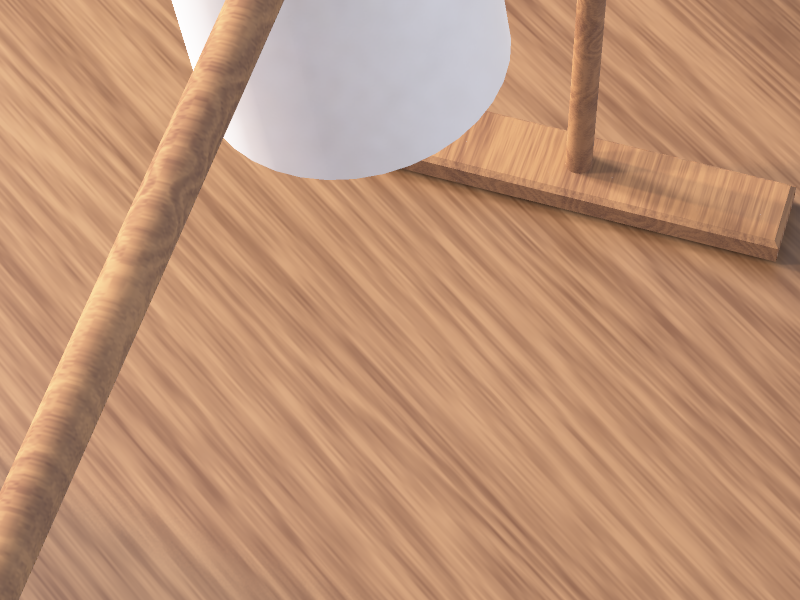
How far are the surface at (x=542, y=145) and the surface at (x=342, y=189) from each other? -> 3.0 in.
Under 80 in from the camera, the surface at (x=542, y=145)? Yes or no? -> Yes.
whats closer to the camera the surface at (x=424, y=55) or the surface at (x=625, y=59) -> The surface at (x=424, y=55).
